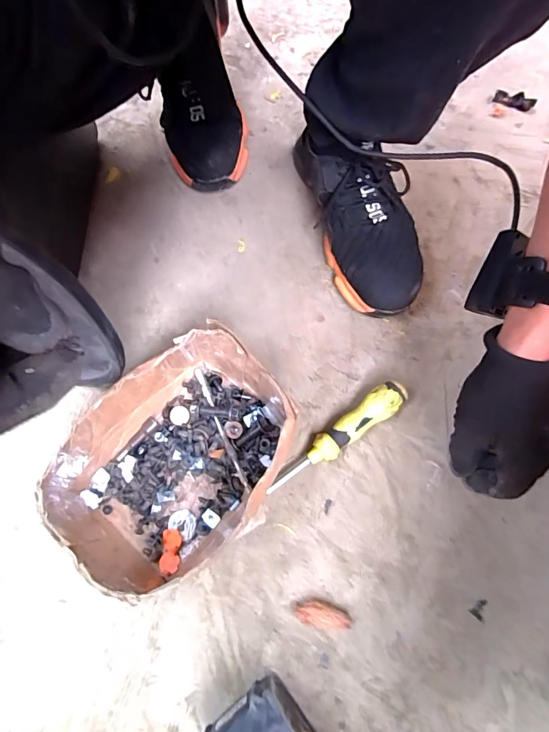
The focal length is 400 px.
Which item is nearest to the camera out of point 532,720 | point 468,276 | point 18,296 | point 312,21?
point 18,296

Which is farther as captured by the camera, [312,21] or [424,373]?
[312,21]

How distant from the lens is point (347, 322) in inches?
18.42

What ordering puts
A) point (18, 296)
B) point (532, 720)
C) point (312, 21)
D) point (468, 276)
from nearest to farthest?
point (18, 296) < point (532, 720) < point (468, 276) < point (312, 21)

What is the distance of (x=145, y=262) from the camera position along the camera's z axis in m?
0.49

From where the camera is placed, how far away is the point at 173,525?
389 millimetres

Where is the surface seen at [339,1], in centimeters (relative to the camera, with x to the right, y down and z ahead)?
(10.4, -57.8, 63.9)

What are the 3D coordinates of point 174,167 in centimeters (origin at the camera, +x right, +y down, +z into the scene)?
(-13.0, -25.8, 52.5)

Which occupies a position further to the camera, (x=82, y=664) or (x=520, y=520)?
(x=520, y=520)

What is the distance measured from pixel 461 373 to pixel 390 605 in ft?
0.80

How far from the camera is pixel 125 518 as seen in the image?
39.4 cm

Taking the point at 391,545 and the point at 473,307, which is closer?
the point at 473,307

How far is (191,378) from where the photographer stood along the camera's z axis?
0.43m

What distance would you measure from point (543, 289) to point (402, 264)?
16.5 centimetres

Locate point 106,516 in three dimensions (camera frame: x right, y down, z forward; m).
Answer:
(-0.163, 0.146, 0.392)

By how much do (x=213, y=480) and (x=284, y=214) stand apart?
332mm

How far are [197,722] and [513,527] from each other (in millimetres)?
339

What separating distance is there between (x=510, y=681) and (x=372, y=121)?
0.49 meters

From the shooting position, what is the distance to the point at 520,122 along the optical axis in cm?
56.2

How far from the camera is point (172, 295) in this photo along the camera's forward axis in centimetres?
47.6

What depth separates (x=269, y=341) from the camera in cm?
45.9

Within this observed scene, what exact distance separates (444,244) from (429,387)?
0.613 ft

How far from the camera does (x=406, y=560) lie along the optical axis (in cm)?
38.5
